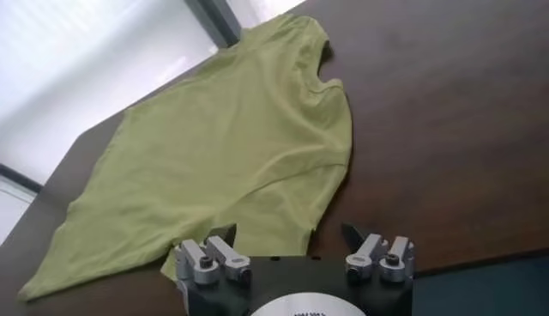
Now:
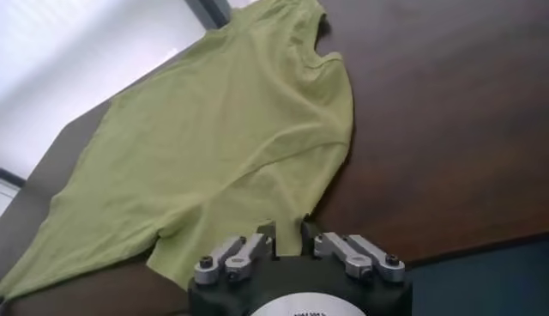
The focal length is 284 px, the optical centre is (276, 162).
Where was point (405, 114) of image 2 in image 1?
[398, 141]
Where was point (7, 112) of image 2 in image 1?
[26, 120]
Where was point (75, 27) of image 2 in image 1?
[93, 42]
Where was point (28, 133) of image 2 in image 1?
[44, 140]
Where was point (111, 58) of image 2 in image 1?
[125, 71]
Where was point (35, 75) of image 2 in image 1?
[54, 86]
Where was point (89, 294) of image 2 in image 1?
[106, 297]
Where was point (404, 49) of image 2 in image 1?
[399, 79]
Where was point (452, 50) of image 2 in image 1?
[442, 82]
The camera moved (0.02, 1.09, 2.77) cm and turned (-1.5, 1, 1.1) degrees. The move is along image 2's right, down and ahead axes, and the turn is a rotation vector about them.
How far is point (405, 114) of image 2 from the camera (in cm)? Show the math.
Same point in image 1: (398, 141)
Lens distortion: small
With the camera's turn undone = (398, 141) rotated by (1.5, -1, -1.1) degrees = (392, 131)
Disparity in y = 131 - 114 = 17 px
Pixels from centre = 131 - 162 = -31 px
Depth = (focal length × move down - pixels from centre × move ahead) / disparity = (284 × 1.09 - (-31) × 2.77) / 17 = (309.56 - (-85.87)) / 17 = 395.43 / 17 = 23.3 cm
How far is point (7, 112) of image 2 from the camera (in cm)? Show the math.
Same point in image 1: (26, 120)
Lens distortion: small
With the camera's turn undone = (26, 120) rotated by (1.5, -1, -1.1) degrees = (15, 117)
Disparity in x = 15 - 7 = 8 px, too small to triangulate
Estimated depth ≈ 96.4 cm
